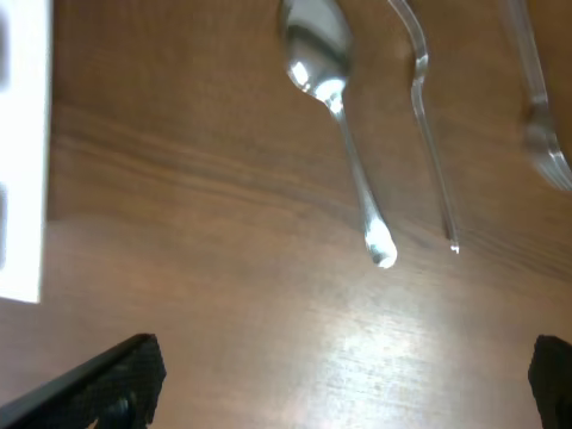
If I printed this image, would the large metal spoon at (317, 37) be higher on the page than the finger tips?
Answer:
yes
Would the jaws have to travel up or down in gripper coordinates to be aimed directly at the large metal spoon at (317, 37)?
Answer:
up
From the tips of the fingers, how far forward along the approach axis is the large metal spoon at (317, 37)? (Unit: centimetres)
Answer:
18.9 centimetres
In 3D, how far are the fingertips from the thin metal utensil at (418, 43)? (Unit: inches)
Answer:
8.3 inches
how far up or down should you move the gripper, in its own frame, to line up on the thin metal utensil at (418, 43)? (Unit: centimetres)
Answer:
up by 6.8 centimetres
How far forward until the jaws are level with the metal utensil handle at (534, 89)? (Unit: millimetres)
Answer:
200 millimetres
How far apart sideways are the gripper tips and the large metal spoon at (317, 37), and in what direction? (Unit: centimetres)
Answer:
left by 1.6 centimetres
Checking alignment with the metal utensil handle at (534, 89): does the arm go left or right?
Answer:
right
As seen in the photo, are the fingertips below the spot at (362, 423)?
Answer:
no
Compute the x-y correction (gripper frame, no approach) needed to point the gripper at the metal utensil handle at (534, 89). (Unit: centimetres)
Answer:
right by 12.9 centimetres, up by 3.9 centimetres
